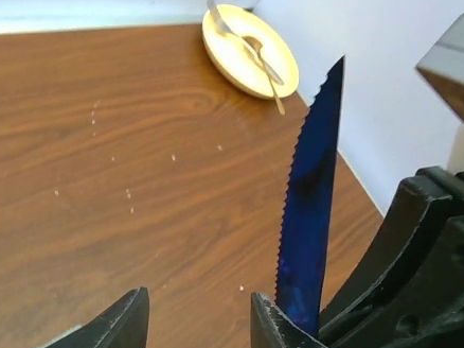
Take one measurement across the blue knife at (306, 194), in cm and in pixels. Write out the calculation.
Physical size ≈ 1.4 cm
Opposite edges: (288, 192), (332, 197)
Size in the image = √((332 − 288)² + (197 − 192)²) = 44 px
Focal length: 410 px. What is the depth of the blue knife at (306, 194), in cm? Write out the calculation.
Distance from the camera = focal length × physical size / size in the image = 410 × 1.4 / 44 = 13.0 cm
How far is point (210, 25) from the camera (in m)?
0.687
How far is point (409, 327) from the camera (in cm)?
15.5
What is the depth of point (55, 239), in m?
0.425
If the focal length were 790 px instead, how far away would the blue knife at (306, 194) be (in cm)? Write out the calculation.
Distance from the camera = focal length × physical size / size in the image = 790 × 1.4 / 44 = 25.1 cm
